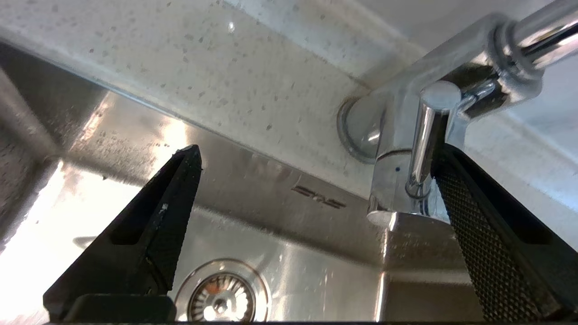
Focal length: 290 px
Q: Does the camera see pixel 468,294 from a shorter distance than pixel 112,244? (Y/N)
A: N
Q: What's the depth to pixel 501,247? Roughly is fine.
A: Around 8 cm.
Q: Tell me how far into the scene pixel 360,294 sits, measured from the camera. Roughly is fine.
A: About 42 cm.
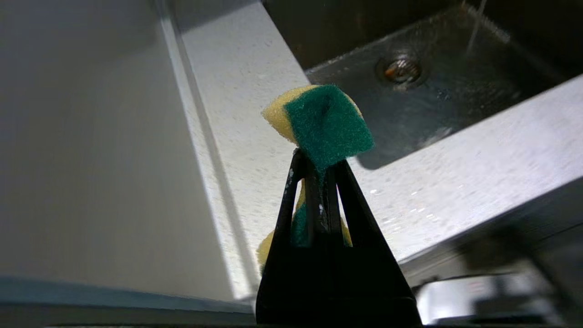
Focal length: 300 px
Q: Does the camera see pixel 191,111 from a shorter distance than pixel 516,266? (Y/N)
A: Y
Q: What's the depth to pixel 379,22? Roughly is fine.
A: Around 66 cm.
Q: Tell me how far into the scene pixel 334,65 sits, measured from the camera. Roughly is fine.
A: About 69 cm.
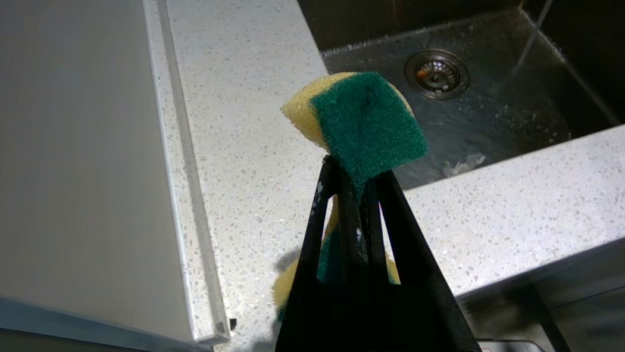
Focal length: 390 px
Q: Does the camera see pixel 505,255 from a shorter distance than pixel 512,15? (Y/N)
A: Y
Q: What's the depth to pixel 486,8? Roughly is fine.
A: Around 73 cm.
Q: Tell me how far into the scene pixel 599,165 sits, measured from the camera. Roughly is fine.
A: About 35 cm.
